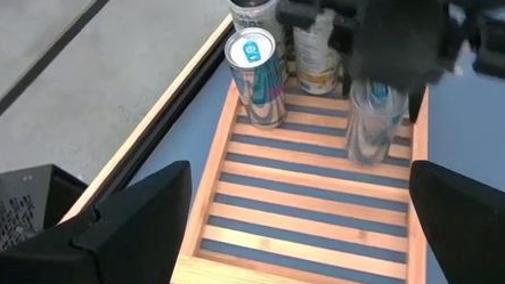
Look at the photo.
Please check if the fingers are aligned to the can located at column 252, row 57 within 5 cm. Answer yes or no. yes
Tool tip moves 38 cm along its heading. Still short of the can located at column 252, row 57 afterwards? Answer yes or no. no
